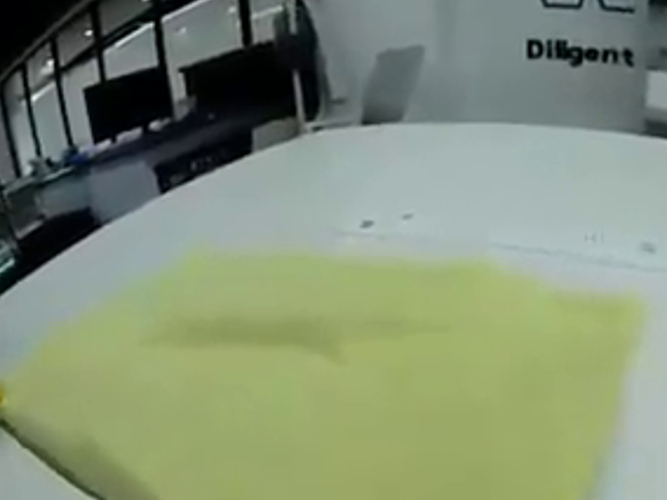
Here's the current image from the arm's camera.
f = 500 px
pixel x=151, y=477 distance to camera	17.2 centimetres
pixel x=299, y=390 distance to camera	20.3 centimetres
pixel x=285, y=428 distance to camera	18.3 centimetres
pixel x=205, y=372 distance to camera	23.1 centimetres
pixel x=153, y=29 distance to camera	408.7 centimetres
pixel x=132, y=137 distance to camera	279.8 centimetres
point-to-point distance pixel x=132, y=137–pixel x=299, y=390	297.2 centimetres
